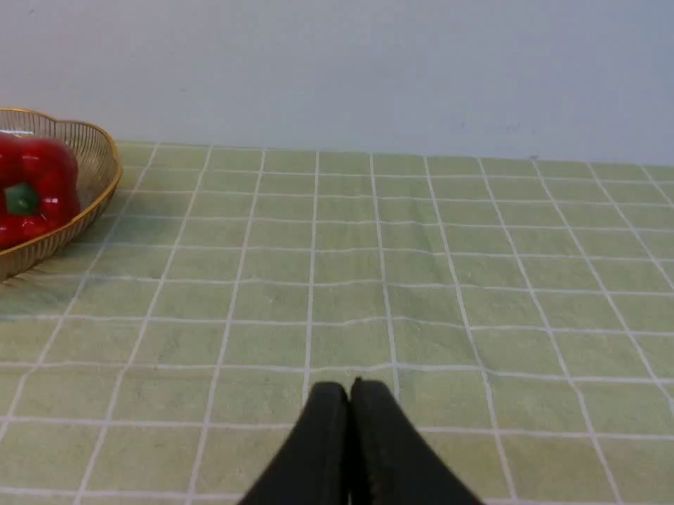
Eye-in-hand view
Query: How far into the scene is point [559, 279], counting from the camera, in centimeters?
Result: I'd estimate 43.5 centimeters.
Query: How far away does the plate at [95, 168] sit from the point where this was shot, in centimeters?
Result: Maybe 48.4 centimeters.
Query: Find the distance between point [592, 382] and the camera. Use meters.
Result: I'd estimate 0.352 meters.
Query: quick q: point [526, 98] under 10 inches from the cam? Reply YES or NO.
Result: NO
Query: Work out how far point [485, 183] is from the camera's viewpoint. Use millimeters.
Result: Roughly 552 millimeters from the viewpoint.
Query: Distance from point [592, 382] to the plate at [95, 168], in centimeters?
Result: They're about 37.5 centimeters apart.
